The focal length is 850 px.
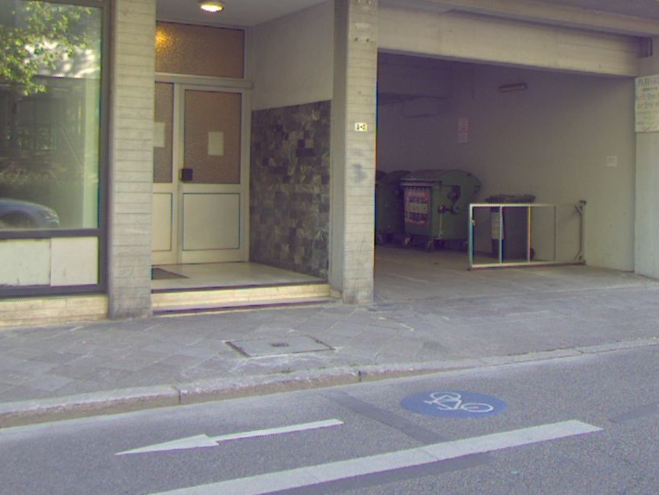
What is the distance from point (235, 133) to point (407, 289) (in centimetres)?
327

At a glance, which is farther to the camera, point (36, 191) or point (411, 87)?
point (411, 87)

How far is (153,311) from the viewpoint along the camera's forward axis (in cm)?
840

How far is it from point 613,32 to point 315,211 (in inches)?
216

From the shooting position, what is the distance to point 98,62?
8113 millimetres

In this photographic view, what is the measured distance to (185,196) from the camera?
1114 cm

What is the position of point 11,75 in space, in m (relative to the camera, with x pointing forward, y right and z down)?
(12.58, -4.72, -2.45)

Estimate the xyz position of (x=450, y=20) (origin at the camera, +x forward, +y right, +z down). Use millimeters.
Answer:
(10650, 1543, -2777)

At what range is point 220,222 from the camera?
1146cm

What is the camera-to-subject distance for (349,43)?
9.34 metres

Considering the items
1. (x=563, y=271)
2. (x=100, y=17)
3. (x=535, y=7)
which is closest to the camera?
(x=100, y=17)

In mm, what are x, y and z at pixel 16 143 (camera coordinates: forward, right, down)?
(12236, -4496, -1445)

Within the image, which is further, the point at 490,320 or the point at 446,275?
the point at 446,275

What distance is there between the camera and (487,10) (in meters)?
10.9

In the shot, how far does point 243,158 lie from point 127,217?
3.40 m

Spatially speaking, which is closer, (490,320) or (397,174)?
(490,320)

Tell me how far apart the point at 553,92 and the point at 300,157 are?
580 centimetres

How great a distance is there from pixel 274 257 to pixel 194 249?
1152 mm

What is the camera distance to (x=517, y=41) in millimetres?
11198

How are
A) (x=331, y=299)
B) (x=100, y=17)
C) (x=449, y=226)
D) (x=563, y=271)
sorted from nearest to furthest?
(x=100, y=17) < (x=331, y=299) < (x=563, y=271) < (x=449, y=226)

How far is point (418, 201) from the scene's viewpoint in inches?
611

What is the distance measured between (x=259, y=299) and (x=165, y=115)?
10.1 ft

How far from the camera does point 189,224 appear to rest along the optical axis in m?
11.2
